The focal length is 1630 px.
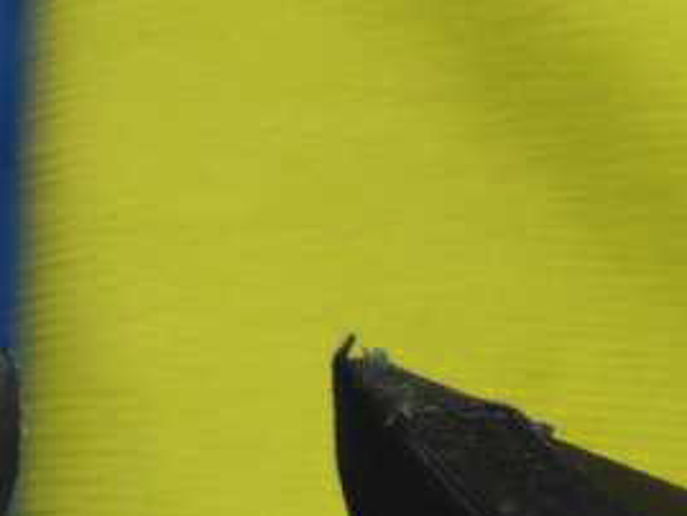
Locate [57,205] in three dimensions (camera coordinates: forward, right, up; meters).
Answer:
(0.219, -0.039, 0.007)

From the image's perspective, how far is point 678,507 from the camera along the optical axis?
0.100 metres

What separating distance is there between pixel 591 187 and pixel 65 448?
8.2 centimetres

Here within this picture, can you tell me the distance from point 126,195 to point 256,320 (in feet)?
0.081

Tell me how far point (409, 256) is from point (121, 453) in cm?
4.9

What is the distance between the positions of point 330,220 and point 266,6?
3.3cm

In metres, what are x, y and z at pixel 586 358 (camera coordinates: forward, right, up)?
(0.229, 0.033, -0.014)

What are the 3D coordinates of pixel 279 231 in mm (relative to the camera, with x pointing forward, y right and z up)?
(225, -9, 4)

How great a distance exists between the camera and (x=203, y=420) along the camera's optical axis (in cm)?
21.6

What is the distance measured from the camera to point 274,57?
23.1 cm

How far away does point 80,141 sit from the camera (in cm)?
22.2

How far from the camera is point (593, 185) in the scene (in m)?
0.232

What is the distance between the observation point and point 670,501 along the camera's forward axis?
10.1 centimetres

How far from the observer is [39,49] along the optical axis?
0.739 ft

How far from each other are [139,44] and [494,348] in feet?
0.213

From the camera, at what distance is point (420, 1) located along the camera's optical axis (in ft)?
0.773

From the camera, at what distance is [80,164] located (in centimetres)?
22.2

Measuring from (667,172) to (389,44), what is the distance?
4.3 cm
